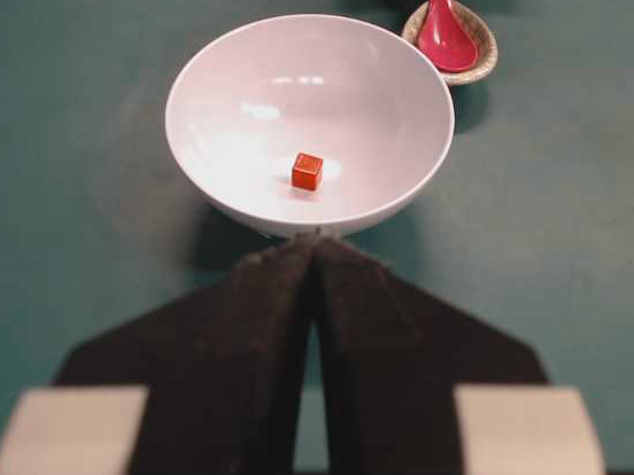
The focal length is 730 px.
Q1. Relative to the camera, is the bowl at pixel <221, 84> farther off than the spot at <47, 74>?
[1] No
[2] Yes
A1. 1

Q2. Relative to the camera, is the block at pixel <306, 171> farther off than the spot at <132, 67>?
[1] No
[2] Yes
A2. 1

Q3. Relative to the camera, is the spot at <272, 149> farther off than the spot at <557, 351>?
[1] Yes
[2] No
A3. 1

